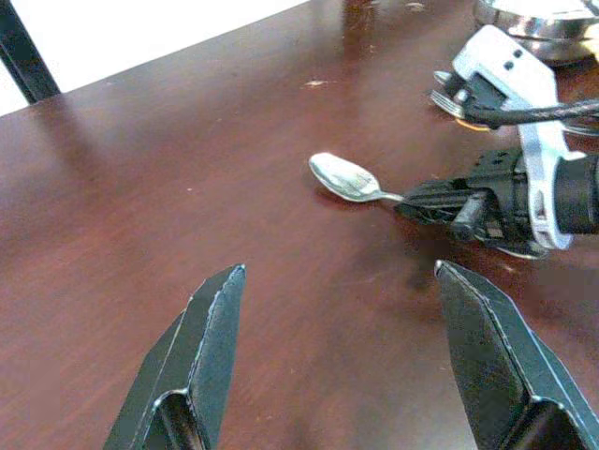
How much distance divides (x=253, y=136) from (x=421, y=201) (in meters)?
0.203

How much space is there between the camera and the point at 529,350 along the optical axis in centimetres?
7.3

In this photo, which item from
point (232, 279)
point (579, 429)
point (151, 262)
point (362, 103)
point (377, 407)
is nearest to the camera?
point (579, 429)

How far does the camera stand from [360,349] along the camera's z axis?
223mm

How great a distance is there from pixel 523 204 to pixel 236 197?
0.218m

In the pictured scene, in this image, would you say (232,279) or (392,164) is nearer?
(232,279)

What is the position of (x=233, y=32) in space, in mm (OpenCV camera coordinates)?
(-121, -335, 664)

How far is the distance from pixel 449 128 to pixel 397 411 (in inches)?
11.47

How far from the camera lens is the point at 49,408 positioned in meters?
0.212

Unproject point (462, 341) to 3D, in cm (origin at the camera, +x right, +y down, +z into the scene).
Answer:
(3.9, 2.8, 9.2)

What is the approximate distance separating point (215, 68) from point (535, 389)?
57.8cm

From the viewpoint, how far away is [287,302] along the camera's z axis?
250 mm

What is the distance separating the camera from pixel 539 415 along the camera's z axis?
65 mm

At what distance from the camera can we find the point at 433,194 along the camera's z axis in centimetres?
27.7

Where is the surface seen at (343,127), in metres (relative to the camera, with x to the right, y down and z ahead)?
(0.044, -0.103, 0.407)

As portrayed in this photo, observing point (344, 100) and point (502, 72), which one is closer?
point (502, 72)

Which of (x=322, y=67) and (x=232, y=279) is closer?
(x=232, y=279)

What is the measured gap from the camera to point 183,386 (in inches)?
2.65

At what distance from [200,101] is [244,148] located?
13.7 cm

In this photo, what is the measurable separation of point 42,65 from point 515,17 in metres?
0.730

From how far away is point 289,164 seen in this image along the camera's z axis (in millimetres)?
363

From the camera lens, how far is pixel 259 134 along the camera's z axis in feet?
1.342

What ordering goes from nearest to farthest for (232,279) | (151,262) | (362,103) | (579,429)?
(579,429) → (232,279) → (151,262) → (362,103)
